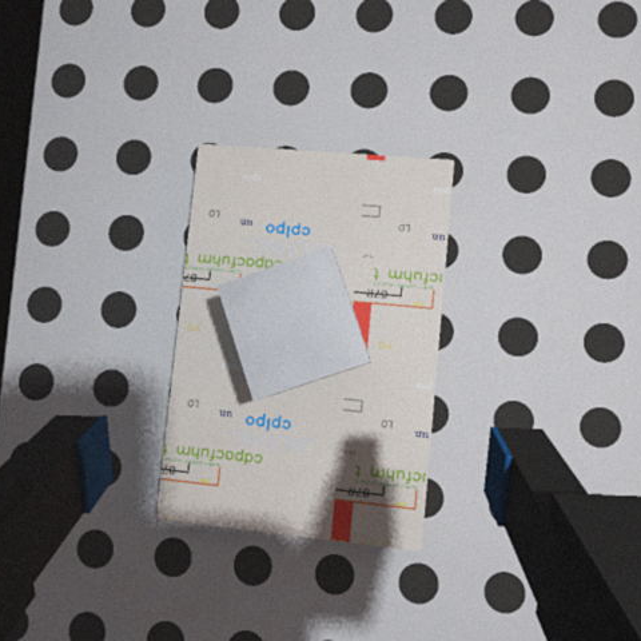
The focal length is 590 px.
Question: If I wanted my jaws lined up with the block, how far would I slide sideways? Roughly is fine.
Answer: 1 centimeter left.

Question: Does reaching the point at x=509, y=618 mean moving the hand left or right?
Answer: Right.

Question: How far from the tips of my gripper is the book? Roughly is fine.
Answer: ~18 centimeters.

Question: Which way is the point at x=273, y=23 from the gripper, left or right?
Answer: Left.

Question: How much up-down offset separates the point at x=509, y=618 from the TCP's approach line in the tool frame? Roughly is fine.
Answer: 17 centimeters down.

Question: Operator here: in the gripper camera, should I jog up or down to aim at the point at x=273, y=23?
Answer: Up.

Question: How much reach is still needed along the approach axis to get level with the point at x=273, y=23? Roughly is fine.
Answer: ~26 centimeters.

